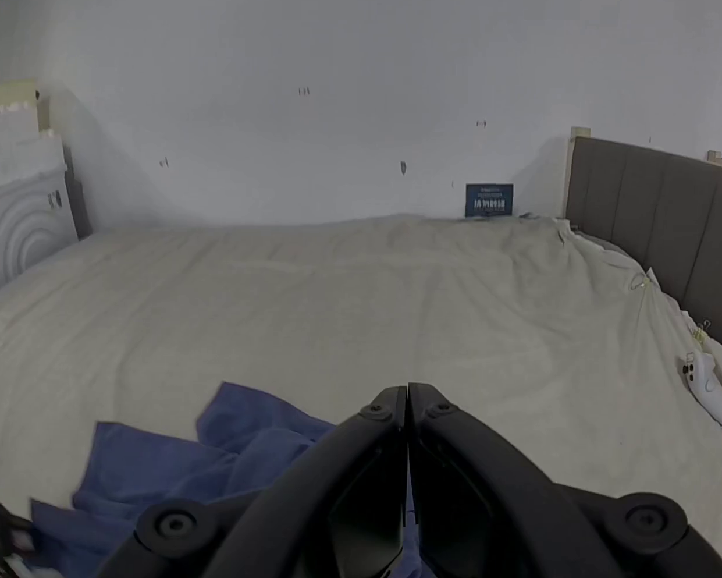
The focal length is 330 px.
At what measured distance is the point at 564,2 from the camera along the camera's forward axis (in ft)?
2.255

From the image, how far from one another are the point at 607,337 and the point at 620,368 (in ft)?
0.236

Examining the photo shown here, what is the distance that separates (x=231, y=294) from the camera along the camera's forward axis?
26.98 inches

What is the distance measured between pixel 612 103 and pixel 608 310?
92.7 cm

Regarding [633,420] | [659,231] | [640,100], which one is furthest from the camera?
[640,100]

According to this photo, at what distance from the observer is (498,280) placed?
0.637m

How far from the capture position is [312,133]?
41.30 inches

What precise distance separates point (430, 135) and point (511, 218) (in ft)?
1.313

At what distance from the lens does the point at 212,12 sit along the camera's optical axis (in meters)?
0.857

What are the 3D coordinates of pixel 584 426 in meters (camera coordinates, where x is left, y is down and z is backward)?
(-0.262, 0.180, -0.322)

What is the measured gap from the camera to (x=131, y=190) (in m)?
1.235

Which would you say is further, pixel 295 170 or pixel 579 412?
pixel 295 170

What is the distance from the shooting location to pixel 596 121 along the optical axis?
879mm

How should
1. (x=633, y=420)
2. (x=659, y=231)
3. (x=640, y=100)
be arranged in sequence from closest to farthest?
(x=633, y=420)
(x=659, y=231)
(x=640, y=100)

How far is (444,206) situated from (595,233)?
0.529 meters

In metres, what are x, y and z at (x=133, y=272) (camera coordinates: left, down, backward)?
(0.652, -0.024, -0.813)

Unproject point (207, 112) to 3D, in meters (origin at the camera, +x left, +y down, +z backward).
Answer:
(0.599, -0.627, -1.045)

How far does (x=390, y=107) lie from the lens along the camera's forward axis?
97.8 centimetres

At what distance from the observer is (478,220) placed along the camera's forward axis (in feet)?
3.433

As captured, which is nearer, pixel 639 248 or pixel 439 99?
pixel 639 248

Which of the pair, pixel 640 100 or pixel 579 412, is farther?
pixel 640 100

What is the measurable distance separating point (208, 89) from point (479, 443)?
134.6cm

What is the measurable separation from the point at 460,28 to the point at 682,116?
1.019 metres
